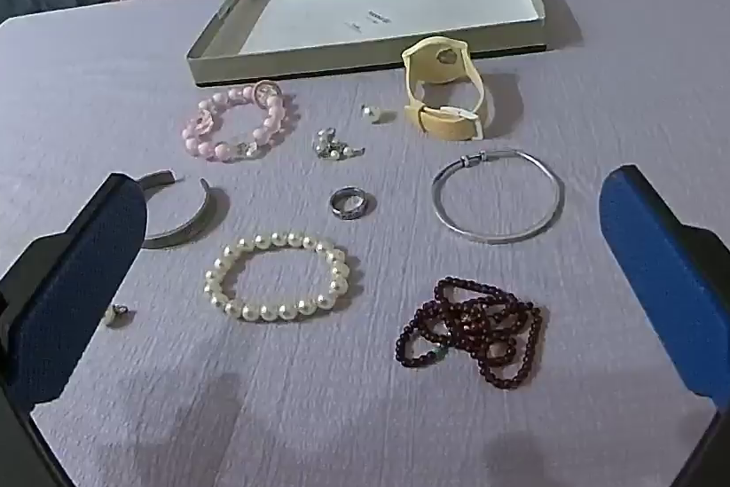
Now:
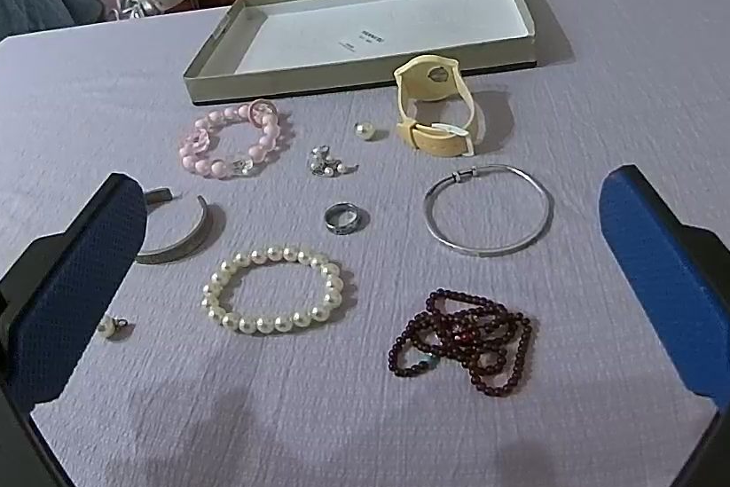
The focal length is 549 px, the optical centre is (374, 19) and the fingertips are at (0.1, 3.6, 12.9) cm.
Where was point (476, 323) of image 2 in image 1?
[486, 312]
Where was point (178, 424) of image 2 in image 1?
[179, 414]
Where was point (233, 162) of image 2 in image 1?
[237, 145]
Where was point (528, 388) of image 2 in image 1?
[537, 380]
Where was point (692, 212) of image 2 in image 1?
[701, 202]
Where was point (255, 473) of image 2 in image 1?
[258, 465]
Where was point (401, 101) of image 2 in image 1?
[409, 83]
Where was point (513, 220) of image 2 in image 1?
[522, 206]
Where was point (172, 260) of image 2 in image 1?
[175, 245]
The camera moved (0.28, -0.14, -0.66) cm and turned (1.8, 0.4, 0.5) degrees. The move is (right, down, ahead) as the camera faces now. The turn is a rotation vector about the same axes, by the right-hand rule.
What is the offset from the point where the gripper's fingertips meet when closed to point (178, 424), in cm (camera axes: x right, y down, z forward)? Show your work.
In image 1: (179, 414)
Lens distortion: too large to triangulate
Depth ≈ 18.8 cm
Right of the camera ≈ -8.9 cm
Down from the camera ≈ 18.6 cm
From the fingertips = (right, down, depth) − fingertips = (-8.9, 18.6, 18.8) − (0.1, 3.6, 12.9) = (-9.0, 15.0, 5.9) cm
Between the fingers? no
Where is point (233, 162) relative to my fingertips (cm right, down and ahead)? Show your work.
In image 1: (237, 145)
Lens distortion: small
Without the rotation = (237, 145) rotated by (-1.8, -0.4, -0.5) degrees = (233, 165)
Parallax in y = 165 − 162 = 3 px, too small to triangulate
Depth ≈ 36.8 cm
Right of the camera ≈ -9.9 cm
Down from the camera ≈ 10.1 cm
From the fingertips = (right, down, depth) − fingertips = (-9.9, 10.1, 36.8) − (0.1, 3.6, 12.9) = (-10.0, 6.5, 23.9) cm
Between the fingers? no
